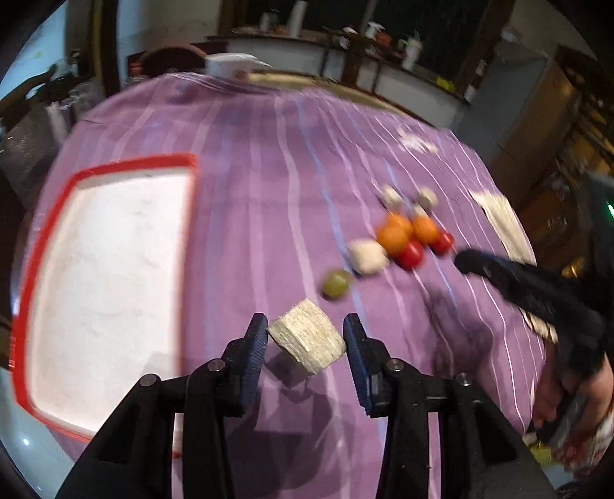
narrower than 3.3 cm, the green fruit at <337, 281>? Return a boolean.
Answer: true
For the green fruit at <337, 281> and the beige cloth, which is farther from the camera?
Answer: the beige cloth
